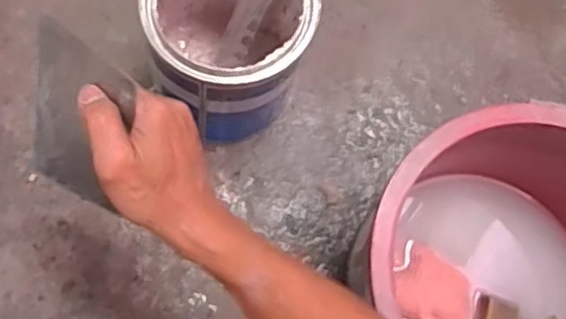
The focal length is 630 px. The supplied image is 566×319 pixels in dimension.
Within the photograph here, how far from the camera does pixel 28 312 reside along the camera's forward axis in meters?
0.681

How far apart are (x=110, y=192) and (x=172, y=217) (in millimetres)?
44

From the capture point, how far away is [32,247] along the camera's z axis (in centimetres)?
69.6

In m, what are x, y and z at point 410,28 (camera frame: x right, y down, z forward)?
(0.157, -0.169, 0.822)

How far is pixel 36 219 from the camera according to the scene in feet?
2.297

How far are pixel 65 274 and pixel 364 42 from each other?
1.504 ft

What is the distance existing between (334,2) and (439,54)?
0.146 meters

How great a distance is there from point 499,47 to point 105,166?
599mm

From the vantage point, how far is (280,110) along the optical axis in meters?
0.765

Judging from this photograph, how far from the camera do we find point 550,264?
69.2cm

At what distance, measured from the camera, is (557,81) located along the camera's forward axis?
82.8 centimetres

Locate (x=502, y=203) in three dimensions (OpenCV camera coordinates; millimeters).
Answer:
(221, 42, 711)

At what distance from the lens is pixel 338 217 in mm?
747

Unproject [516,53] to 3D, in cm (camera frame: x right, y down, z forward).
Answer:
(28.3, -13.6, 83.0)

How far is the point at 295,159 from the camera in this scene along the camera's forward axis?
2.475ft

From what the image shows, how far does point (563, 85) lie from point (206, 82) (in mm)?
487

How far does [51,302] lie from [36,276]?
35 millimetres

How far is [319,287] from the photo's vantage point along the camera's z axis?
43.1cm
